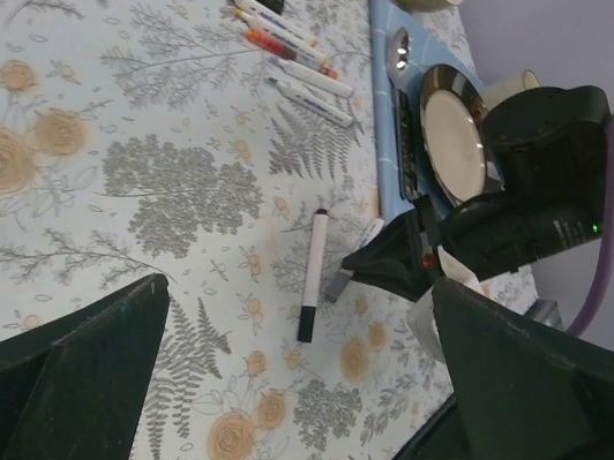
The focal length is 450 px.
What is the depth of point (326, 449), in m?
0.384
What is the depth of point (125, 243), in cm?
29.6
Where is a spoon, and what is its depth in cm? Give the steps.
Location: (398, 47)
Edges: (397, 30), (405, 197)
Size in the image = sqrt((405 - 397)^2 + (197 - 30)^2) = 167 px
Physical size: about 20.5 cm
Distance = focal length * physical size / size in the image = 450 * 20.5 / 167 = 55.2 cm
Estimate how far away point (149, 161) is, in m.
0.318
